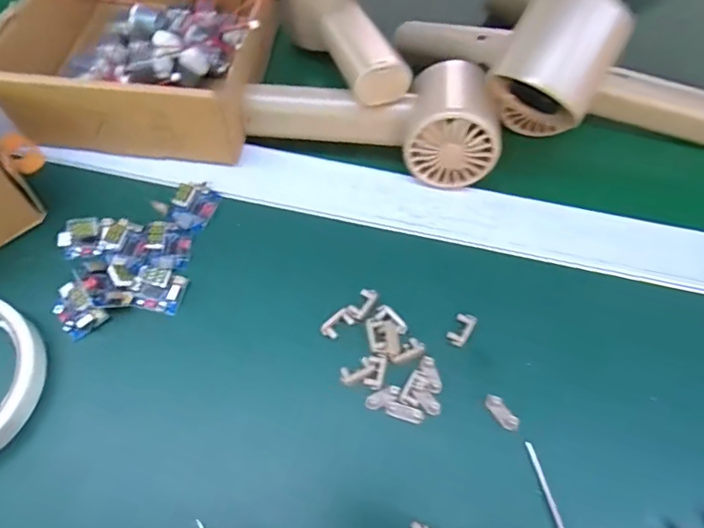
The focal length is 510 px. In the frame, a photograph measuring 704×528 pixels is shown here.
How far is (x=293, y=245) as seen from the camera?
32.7cm

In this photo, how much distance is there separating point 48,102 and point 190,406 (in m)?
0.193

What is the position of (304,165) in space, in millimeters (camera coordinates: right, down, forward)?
(-31, -65, 332)

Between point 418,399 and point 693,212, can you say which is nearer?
point 418,399

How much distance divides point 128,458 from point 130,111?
7.81 inches

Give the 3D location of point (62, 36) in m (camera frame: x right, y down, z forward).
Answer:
(-0.199, -0.157, 0.348)

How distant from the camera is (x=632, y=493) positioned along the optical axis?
10.97 inches

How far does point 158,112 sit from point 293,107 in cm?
8.2

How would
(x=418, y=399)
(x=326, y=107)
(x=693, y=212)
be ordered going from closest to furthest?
(x=418, y=399)
(x=326, y=107)
(x=693, y=212)

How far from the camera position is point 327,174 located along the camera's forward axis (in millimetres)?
327

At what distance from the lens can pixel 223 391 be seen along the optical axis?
0.318m

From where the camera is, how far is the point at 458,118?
0.286 meters

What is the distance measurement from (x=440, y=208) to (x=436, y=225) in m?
0.014

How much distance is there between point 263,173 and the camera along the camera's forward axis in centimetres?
32.8

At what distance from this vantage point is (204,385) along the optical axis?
0.314 meters

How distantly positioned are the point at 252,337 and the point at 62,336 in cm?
10.6

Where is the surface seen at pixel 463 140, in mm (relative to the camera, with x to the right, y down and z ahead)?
(64, -71, 291)

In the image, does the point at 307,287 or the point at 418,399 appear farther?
the point at 307,287

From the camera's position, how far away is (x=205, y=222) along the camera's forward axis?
0.307m

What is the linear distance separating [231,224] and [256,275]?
1.40 inches

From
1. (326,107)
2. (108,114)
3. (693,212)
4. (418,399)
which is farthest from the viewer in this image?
(693,212)

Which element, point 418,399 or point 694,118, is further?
point 694,118

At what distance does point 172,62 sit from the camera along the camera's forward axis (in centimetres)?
33.6
